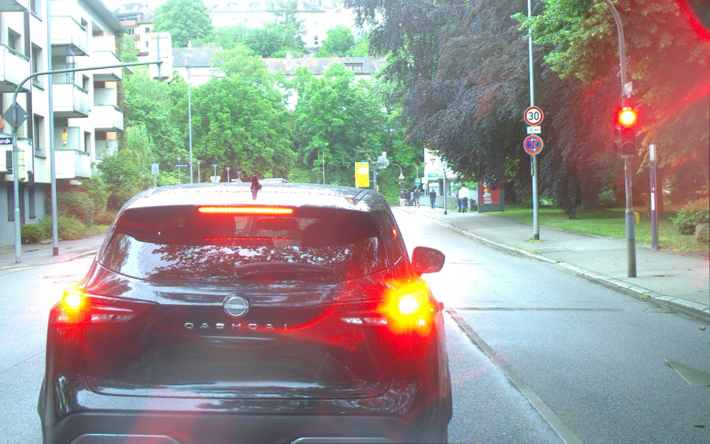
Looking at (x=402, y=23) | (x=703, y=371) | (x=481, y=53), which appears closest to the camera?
(x=703, y=371)

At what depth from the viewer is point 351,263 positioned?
5164 mm

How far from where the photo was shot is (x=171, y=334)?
5.09 metres

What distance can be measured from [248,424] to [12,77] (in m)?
36.0

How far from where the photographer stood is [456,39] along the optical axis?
56956 millimetres

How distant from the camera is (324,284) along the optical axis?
515 cm

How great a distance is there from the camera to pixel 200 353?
5130mm

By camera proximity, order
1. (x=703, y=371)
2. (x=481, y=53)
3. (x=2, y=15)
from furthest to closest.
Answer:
(x=481, y=53)
(x=2, y=15)
(x=703, y=371)

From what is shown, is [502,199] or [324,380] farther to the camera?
[502,199]

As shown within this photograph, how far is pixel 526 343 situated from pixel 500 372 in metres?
2.50

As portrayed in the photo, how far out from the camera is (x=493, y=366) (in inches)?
465

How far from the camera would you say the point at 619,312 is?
1764 centimetres

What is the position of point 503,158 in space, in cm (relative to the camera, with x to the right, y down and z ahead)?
(676, -263, 5679)

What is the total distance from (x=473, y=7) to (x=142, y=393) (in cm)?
5793

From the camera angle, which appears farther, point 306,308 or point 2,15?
point 2,15

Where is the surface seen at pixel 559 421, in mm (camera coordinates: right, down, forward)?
(1449, 1422, 8889)

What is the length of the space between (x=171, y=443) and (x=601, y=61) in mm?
30381

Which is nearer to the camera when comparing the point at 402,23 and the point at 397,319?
the point at 397,319

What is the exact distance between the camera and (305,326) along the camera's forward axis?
5132 millimetres

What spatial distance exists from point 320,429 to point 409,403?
0.38 meters

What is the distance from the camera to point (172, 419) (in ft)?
16.7

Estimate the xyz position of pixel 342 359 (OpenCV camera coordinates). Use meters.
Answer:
(-0.04, 0.57, 5.12)

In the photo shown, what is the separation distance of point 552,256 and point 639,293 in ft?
32.8
